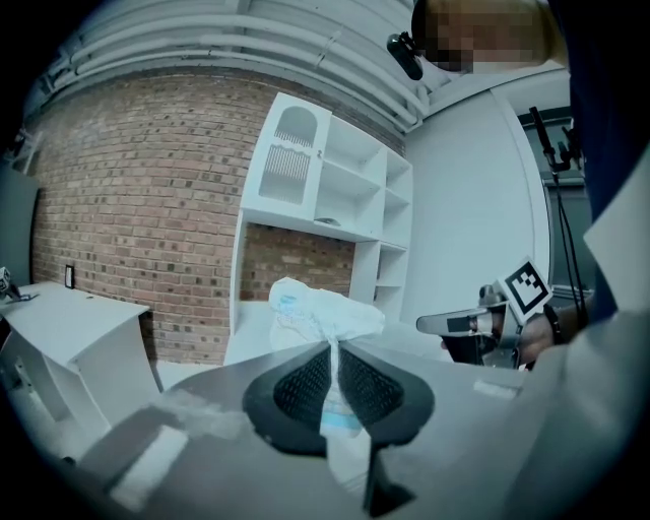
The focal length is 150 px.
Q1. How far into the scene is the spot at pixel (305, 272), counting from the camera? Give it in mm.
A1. It's about 975 millimetres away.

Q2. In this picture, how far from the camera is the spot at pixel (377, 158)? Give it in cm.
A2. Estimated at 87.8 centimetres.

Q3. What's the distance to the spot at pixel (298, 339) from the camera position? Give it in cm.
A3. Roughly 11.6 centimetres.

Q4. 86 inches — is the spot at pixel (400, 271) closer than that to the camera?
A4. yes

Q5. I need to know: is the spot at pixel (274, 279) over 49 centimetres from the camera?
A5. yes

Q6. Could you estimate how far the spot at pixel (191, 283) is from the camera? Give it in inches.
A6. The depth is 26.6 inches.

